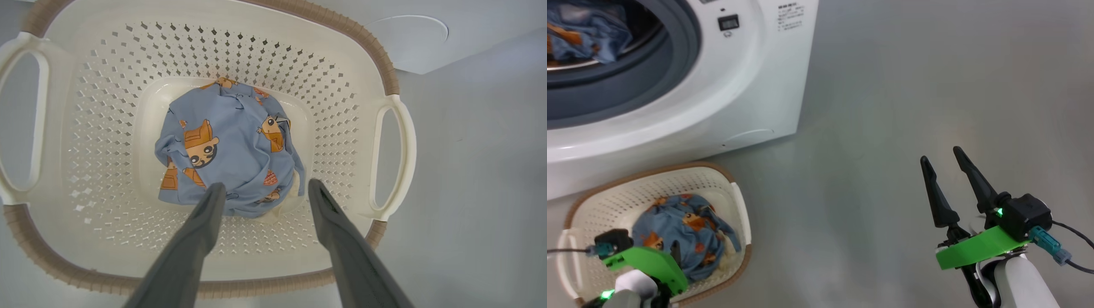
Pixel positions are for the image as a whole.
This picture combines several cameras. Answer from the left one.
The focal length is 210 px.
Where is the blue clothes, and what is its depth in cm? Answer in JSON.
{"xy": [235, 145], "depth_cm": 23.8}
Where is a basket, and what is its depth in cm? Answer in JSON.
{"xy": [350, 38], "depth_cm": 18.0}
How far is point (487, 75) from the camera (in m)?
0.41
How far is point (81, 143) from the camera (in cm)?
19.0
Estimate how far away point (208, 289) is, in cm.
16.2
